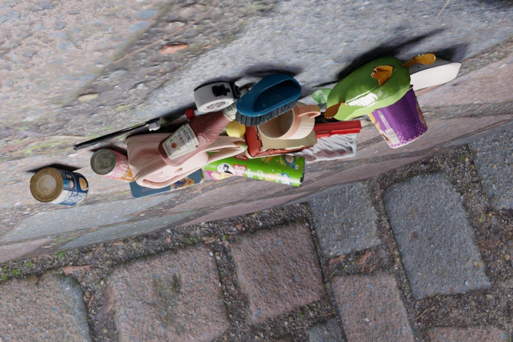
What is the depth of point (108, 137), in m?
1.061
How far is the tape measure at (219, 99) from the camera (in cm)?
96.0
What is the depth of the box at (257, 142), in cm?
126.1
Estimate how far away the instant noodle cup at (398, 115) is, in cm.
114.8
